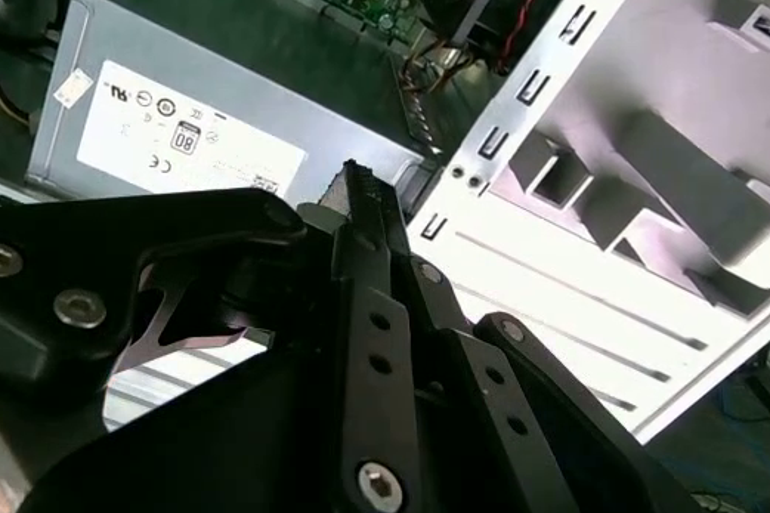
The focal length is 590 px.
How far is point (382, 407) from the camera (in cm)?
7.5
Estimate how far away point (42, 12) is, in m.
0.34
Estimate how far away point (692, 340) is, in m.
0.46
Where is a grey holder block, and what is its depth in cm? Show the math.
Position in the image: (748, 235)
Endpoints: (686, 225), (730, 173)
Apparent size = √((730 - 686)² + (225 - 173)²) = 68 px
Actual size ≈ 3.1 cm
Depth = focal length · actual size / apparent size = 590 · 3.1 / 68 = 26.9 cm
